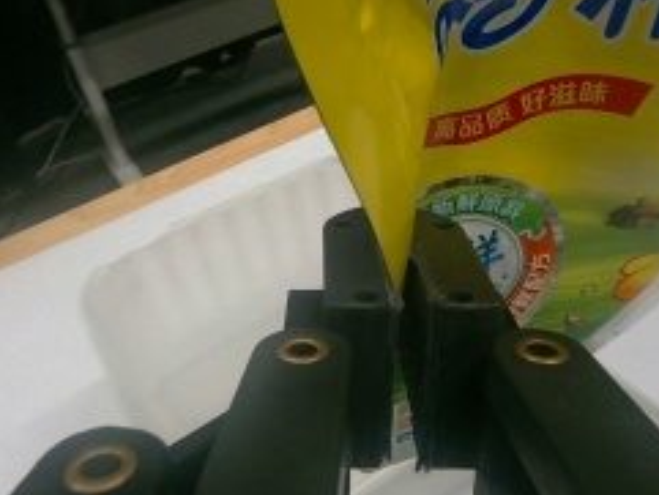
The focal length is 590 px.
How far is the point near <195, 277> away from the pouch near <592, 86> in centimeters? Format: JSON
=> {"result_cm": 17.9}
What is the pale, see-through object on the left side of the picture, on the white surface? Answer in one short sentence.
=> It is a translucent plastic tray with ridged sides.
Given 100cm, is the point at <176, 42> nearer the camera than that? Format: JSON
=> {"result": false}
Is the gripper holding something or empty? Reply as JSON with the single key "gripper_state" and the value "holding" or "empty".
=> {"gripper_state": "holding"}
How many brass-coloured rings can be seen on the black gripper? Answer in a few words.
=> Three brass-coloured rings.
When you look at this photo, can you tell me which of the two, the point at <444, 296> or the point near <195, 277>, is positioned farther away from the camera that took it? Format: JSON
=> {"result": "point near <195, 277>"}
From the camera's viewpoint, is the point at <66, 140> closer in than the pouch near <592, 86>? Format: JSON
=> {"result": false}
